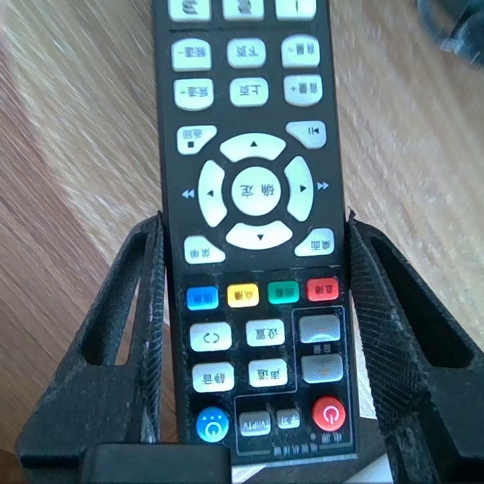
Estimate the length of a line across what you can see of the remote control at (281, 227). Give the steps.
Physical size: about 4.6 cm
Edge pixels: (167, 236), (344, 223)
Apparent size = sqrt((344 - 167)^2 + (236 - 223)^2) = 177 px
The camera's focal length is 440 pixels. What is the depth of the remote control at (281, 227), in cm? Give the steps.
Depth = focal length * physical size / apparent size = 440 * 4.6 / 177 = 11.4 cm
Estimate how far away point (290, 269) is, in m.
0.111
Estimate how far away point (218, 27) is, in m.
0.113
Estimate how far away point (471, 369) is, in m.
0.076
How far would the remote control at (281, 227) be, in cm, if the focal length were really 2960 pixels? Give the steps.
Depth = focal length * physical size / apparent size = 2960 * 4.6 / 177 = 76.9 cm
